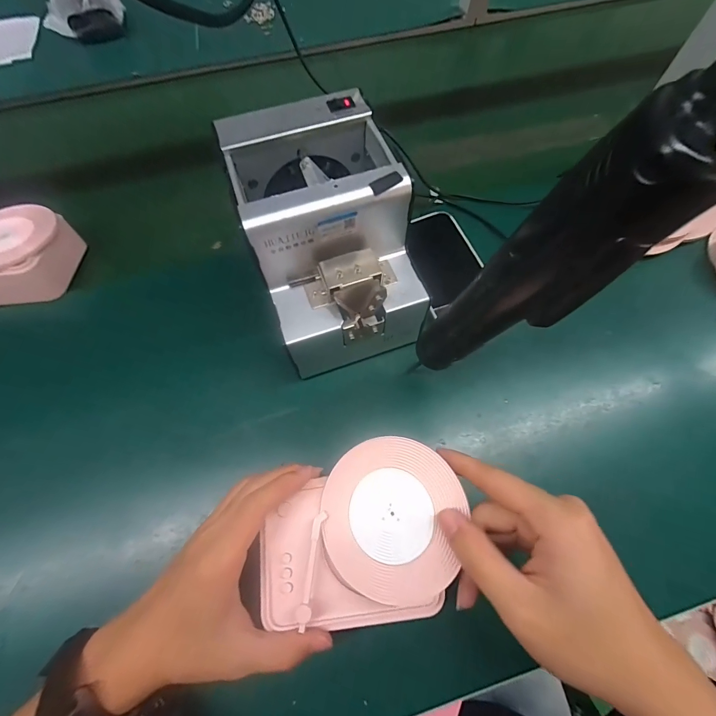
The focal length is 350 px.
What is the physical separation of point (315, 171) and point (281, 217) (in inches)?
2.70

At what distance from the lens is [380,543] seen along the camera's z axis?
0.781 ft

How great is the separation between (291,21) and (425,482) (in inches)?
31.52

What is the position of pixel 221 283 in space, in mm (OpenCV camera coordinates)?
(-233, -127, 593)

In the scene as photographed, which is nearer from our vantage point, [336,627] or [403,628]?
[336,627]

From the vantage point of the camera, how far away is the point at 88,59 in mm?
581

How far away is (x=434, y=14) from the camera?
0.603 m

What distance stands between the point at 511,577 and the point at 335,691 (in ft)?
0.571

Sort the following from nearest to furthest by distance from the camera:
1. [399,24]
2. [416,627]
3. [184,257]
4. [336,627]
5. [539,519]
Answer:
[539,519], [336,627], [416,627], [184,257], [399,24]

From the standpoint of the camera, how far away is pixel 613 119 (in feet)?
1.597

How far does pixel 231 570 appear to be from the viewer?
222 mm

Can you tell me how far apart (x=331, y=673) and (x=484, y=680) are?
0.111 m

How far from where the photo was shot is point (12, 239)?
354mm

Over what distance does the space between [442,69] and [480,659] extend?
84.2 centimetres

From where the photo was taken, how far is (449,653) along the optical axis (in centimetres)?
26.4

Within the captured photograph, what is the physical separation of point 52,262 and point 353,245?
0.347m

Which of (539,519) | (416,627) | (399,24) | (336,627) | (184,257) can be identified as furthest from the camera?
(399,24)

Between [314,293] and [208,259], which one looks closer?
[314,293]

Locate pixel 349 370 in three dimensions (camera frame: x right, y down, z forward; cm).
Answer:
(-1.9, 2.5, 72.4)

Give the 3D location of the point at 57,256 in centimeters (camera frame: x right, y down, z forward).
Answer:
(-33.2, -11.2, 38.4)

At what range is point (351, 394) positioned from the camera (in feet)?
2.434

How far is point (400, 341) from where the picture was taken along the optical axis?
0.335 m

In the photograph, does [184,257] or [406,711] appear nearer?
[406,711]
